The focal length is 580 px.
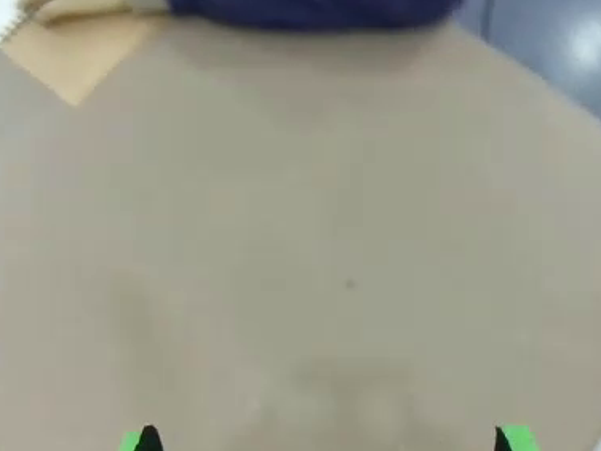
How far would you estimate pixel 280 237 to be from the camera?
1.456ft

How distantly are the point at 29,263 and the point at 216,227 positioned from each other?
163mm

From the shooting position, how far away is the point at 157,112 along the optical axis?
19.04 inches

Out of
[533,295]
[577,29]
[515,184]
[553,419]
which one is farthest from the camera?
[577,29]

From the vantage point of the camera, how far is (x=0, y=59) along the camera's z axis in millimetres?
515

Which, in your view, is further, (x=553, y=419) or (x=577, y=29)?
(x=577, y=29)

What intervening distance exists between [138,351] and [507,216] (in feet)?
1.003

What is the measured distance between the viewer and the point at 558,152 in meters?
0.458

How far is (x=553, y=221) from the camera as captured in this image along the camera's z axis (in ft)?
1.440

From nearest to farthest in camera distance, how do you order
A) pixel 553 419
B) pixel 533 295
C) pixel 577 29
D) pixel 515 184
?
1. pixel 553 419
2. pixel 533 295
3. pixel 515 184
4. pixel 577 29

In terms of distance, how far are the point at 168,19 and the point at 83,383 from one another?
0.330 meters

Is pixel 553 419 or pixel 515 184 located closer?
pixel 553 419

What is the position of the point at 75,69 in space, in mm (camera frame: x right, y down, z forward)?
(-209, -148, 503)

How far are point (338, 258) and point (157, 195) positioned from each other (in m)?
0.154

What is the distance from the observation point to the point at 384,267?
1.420 ft

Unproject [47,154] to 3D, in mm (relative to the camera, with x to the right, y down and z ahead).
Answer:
(-223, -66, 478)

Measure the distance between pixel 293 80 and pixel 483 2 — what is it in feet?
4.442

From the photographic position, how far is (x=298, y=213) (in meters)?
0.449

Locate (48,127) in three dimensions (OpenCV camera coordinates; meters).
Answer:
(-0.226, -0.091, 0.486)

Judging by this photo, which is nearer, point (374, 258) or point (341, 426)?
point (341, 426)

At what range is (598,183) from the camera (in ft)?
1.470

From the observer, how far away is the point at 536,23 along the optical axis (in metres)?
1.569

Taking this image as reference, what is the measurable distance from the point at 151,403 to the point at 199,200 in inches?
6.35
